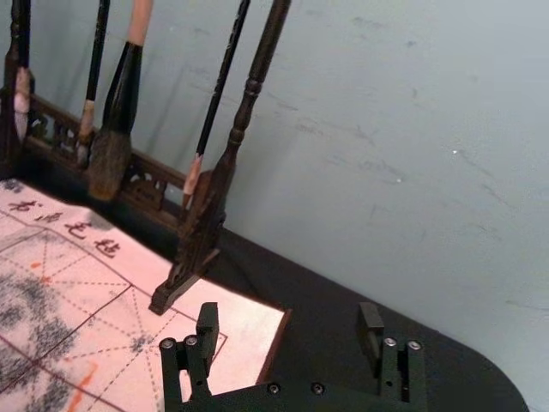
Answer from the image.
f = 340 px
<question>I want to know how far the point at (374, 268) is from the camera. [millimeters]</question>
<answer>412 mm</answer>
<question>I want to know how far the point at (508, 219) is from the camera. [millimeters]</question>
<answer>358 mm</answer>
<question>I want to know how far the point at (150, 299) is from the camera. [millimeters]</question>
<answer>307 mm</answer>
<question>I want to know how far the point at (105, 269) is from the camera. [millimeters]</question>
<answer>310 mm</answer>
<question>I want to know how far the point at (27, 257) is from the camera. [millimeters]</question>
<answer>285 mm</answer>
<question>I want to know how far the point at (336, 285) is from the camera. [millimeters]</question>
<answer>422 mm</answer>
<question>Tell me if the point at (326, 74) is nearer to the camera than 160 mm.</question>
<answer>No</answer>
